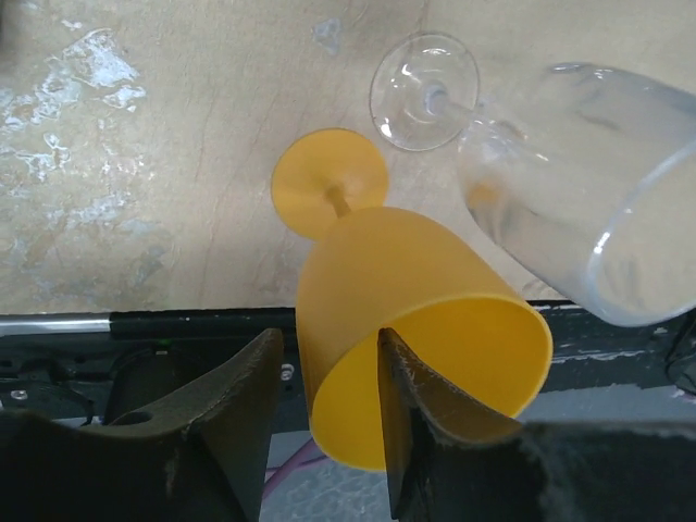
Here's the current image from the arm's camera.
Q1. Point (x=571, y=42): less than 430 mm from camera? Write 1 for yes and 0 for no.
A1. 1

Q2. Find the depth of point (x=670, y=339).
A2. 454 mm

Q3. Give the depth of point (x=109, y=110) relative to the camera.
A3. 215 mm

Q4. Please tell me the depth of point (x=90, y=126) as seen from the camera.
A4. 217 mm

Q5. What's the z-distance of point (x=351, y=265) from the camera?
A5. 138 mm

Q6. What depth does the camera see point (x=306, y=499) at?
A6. 441 mm

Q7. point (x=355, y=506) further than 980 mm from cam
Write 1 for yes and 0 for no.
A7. 0

